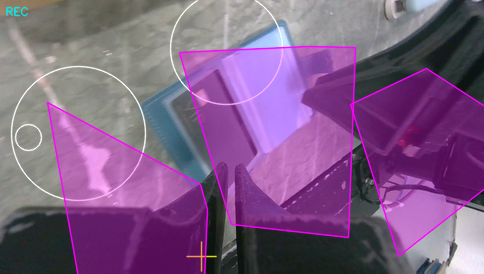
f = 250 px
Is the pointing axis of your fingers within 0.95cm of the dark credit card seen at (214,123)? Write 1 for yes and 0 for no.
0

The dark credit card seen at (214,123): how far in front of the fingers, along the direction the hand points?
5.2cm

